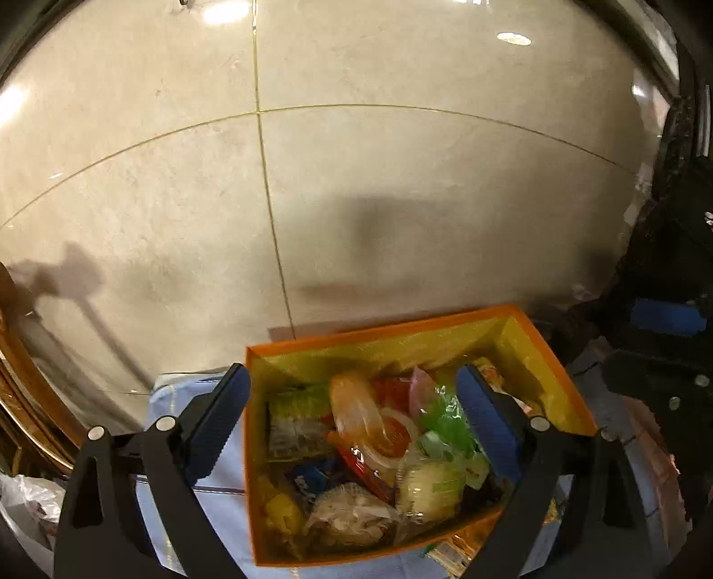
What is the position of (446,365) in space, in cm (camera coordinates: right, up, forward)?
(12.4, -10.5, 35.8)

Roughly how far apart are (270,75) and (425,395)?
1.127 feet

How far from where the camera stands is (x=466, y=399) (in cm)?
9.7

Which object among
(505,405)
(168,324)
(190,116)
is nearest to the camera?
(505,405)

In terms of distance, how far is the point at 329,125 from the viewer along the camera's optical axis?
0.19 meters

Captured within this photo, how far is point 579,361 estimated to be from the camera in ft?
1.17

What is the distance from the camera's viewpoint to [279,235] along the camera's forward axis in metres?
0.24

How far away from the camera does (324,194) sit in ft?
0.73

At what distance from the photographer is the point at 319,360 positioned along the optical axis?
28.6cm

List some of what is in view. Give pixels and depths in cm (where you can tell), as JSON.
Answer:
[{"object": "beige tiled wall", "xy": [356, 175], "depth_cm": 21.7}, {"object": "dark chair", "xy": [676, 247]}, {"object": "orange-wrapped cake packet", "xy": [356, 408], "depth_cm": 25.3}, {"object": "blue tablecloth", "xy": [221, 504], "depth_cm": 22.6}, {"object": "orange box", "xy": [451, 327], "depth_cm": 30.3}]

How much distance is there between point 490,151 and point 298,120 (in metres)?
0.17

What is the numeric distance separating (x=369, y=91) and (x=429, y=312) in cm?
26.1

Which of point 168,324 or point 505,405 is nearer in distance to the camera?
point 505,405

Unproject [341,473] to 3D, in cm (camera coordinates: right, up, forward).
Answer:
(-1.4, -17.9, 22.7)

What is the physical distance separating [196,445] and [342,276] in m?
0.23

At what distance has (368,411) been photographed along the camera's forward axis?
0.826 feet

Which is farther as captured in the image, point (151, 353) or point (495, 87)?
point (151, 353)

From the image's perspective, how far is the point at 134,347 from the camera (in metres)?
0.28
